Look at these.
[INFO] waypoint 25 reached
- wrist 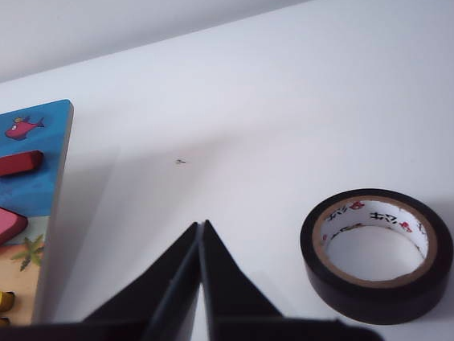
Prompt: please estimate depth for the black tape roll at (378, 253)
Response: About 17.5 centimetres.

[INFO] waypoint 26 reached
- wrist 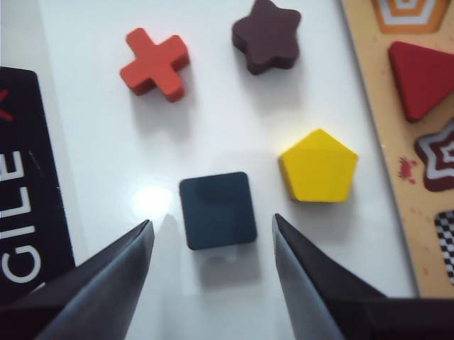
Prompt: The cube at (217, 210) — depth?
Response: About 14.5 centimetres.

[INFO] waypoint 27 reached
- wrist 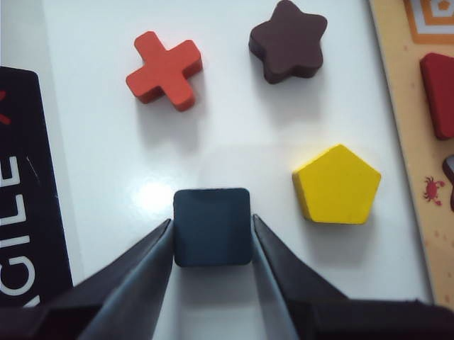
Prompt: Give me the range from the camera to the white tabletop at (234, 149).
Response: About 14.9 centimetres.

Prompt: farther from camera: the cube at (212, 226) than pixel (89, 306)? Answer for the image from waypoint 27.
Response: Yes.

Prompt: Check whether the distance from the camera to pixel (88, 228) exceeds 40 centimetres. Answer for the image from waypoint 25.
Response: No.

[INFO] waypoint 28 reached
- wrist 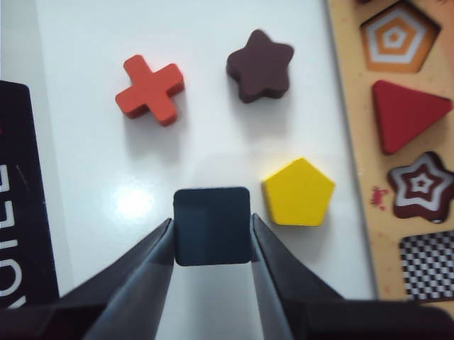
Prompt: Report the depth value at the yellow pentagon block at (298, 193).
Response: About 15.8 centimetres.

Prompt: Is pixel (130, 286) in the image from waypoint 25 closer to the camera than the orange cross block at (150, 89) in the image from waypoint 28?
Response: Yes.

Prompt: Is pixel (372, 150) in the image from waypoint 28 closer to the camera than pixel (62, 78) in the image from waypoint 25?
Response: Yes.

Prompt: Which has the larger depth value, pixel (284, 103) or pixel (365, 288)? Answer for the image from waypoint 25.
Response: Pixel (284, 103).

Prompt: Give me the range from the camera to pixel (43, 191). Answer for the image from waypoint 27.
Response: About 18.8 centimetres.

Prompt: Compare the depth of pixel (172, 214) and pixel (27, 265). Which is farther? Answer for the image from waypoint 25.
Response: Pixel (172, 214).

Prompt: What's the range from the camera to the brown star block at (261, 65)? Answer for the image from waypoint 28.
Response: About 15.9 centimetres.

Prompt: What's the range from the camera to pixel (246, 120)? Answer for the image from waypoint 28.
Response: About 17.0 centimetres.

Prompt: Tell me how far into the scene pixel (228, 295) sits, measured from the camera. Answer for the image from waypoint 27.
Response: About 14.7 centimetres.

